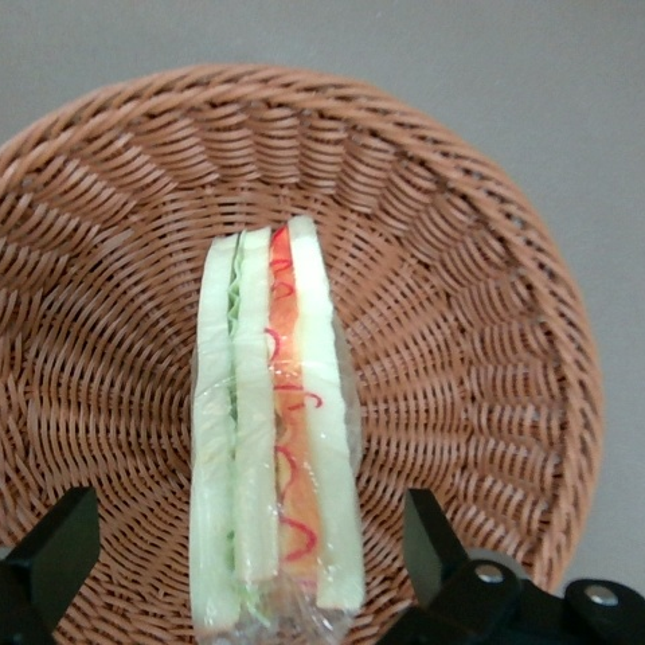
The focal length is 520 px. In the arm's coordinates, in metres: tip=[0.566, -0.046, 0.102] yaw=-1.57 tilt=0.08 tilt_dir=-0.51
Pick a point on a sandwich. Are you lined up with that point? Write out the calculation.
Sandwich: pixel (270, 430)
Where the gripper would land: (255, 496)
Offset right in the image ≈ 0.005 m
Offset up in the image ≈ 0.023 m
Image right, in the arm's axes = (cos(yaw), sin(yaw)) = (cos(-1.57), sin(-1.57)) = (0.001, -1.000)
Image up, in the arm's axes = (-sin(yaw), cos(yaw)) = (1.000, 0.001)
Move = offset right × image right + offset up × image up = 0.005 × (0.001, -1.000) + 0.023 × (1.000, 0.001) = (0.023, -0.005) m
Goal = tip + move = (0.566, -0.046) + (0.023, -0.005) = (0.589, -0.051) m
Distance to move = √(0.023² + (-0.005)²) = 0.024 m
Lined up (within 0.02 m)? 0.024 ≥ 0.02, so no
